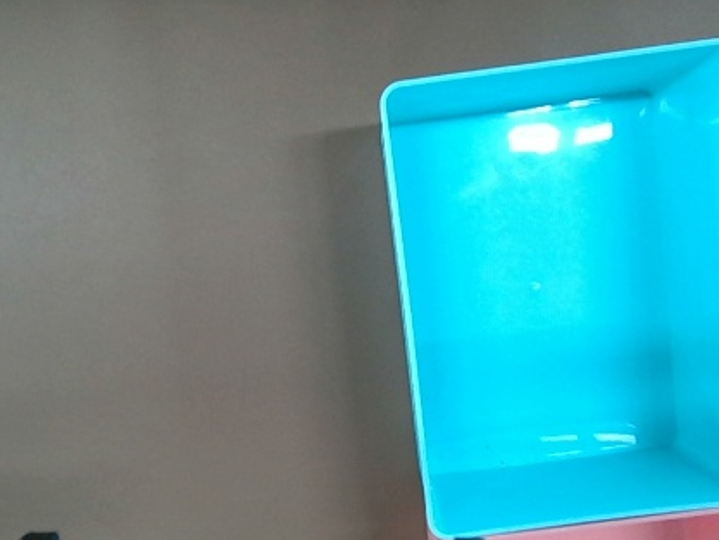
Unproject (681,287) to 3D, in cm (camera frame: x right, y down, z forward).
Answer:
(25.5, 1.5, 55.0)

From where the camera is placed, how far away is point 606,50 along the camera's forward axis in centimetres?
55.9

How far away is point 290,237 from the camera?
55.0cm

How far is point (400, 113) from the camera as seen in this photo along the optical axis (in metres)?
0.52

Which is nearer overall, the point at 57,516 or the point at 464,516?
the point at 464,516

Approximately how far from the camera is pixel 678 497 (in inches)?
19.27

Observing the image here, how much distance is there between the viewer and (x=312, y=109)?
1.794 ft

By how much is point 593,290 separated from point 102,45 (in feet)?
1.47

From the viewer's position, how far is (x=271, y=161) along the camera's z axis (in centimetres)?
54.6

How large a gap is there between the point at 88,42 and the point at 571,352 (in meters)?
0.47

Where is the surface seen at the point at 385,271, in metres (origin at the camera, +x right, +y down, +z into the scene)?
(0.020, 0.002, 0.555)

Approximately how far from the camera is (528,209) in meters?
0.56

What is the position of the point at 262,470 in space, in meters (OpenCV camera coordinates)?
(-0.083, 0.171, 0.555)

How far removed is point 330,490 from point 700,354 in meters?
0.31

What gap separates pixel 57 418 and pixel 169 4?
35.5 centimetres

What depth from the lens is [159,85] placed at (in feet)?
1.77

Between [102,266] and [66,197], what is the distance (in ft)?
0.21

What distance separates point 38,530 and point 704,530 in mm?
558

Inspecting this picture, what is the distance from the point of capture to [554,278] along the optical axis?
22.19 inches

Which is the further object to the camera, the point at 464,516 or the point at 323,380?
the point at 323,380
